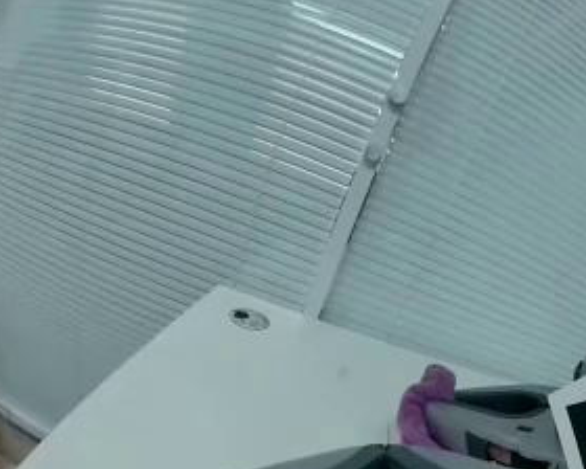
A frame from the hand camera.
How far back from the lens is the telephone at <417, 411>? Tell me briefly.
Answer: The telephone at <417, 411> sits 8.3 inches from the camera.
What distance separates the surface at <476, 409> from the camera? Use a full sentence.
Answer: The surface at <476, 409> has a depth from the camera of 6.8 inches.
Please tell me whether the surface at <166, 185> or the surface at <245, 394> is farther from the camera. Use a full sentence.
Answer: From the camera's viewpoint, the farther of the surface at <166, 185> and the surface at <245, 394> is the surface at <166, 185>.
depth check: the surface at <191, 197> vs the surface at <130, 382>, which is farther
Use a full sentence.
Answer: Given the surface at <191, 197> and the surface at <130, 382>, the farther one from the lens is the surface at <191, 197>.
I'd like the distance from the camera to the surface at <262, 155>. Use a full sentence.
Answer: Relative to the camera, the surface at <262, 155> sits at a depth of 24.0 inches.
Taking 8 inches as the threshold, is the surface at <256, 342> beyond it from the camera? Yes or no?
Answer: Yes
